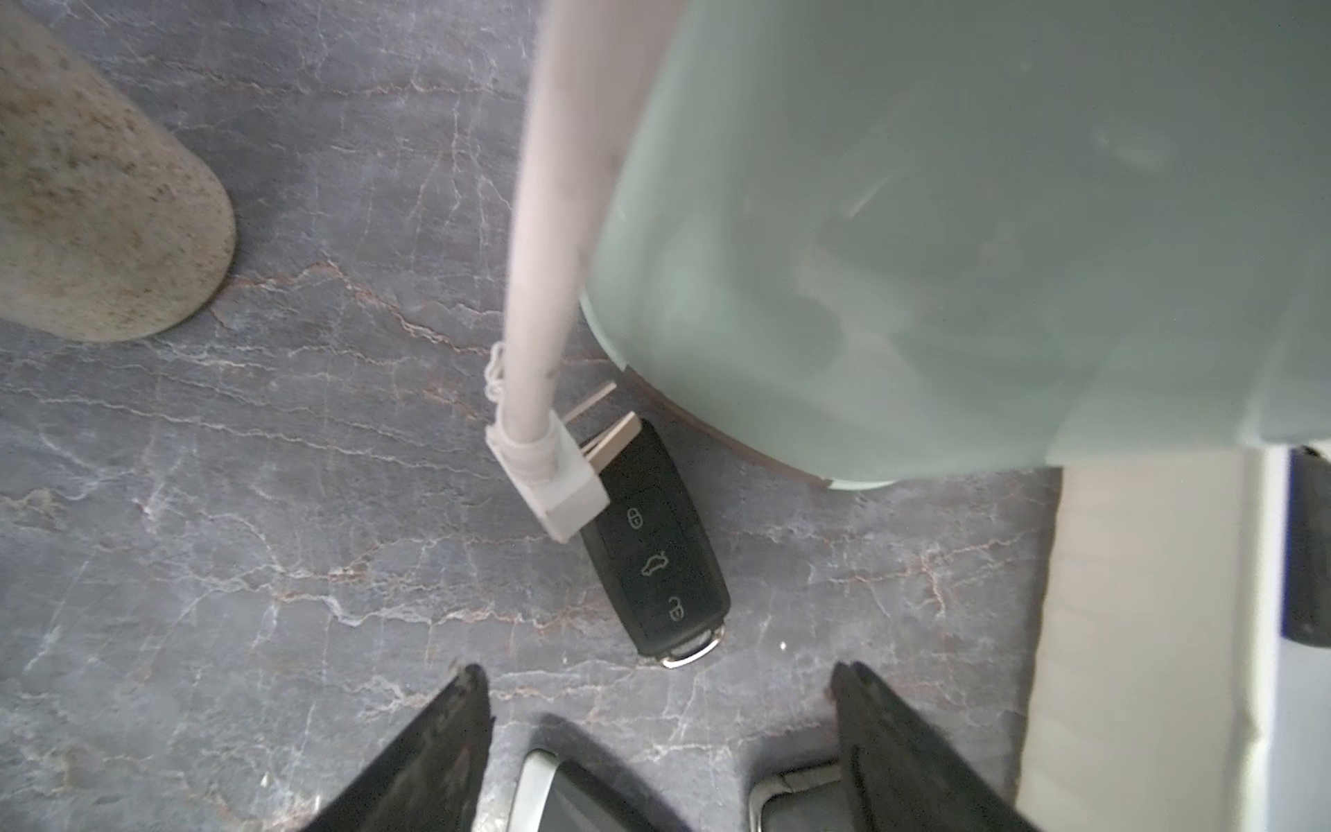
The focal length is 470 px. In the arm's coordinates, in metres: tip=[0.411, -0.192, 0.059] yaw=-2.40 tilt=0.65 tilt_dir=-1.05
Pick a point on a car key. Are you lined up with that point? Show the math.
Car key: pixel (645, 539)
Spot straight below the gripper: (637, 632)
Offset right in the image ≈ 0.002 m
Offset up in the image ≈ 0.025 m
Image right, in the arm's axes = (cos(yaw), sin(yaw)) = (cos(-2.40), sin(-2.40)) = (-0.737, -0.675)
Image up, in the arm's axes = (-sin(yaw), cos(yaw)) = (0.675, -0.737)
Move = offset right × image right + offset up × image up = 0.002 × (-0.737, -0.675) + 0.025 × (0.675, -0.737) = (0.015, -0.020) m
New position = tip + move = (0.411, -0.192) + (0.015, -0.020) = (0.426, -0.212) m
Length of the move = √(0.015² + (-0.020)²) = 0.025 m
Lined up (within 0.02 m)? 0.025 ≥ 0.02, so no
